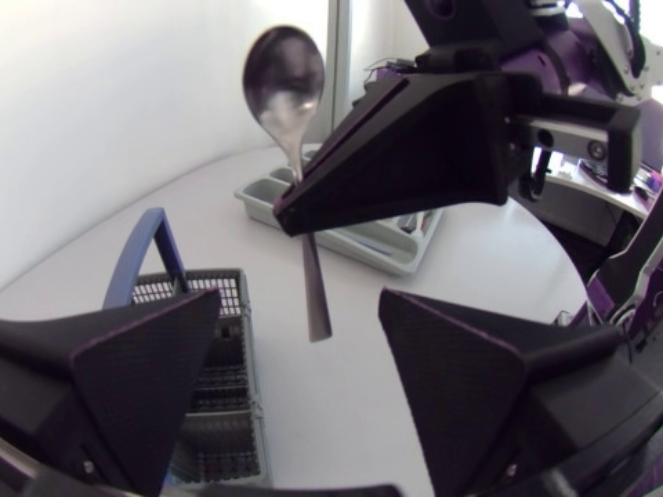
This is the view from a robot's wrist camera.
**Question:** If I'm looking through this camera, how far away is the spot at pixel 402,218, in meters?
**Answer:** Approx. 0.581 m

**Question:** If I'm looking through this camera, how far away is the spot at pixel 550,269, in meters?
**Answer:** Approx. 0.532 m

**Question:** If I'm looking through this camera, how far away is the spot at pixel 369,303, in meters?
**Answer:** Approx. 0.455 m

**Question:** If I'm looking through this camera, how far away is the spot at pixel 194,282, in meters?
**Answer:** Approx. 0.330 m

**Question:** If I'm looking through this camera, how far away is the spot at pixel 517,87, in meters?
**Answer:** Approx. 0.085 m

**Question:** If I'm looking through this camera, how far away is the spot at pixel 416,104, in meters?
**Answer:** Approx. 0.089 m

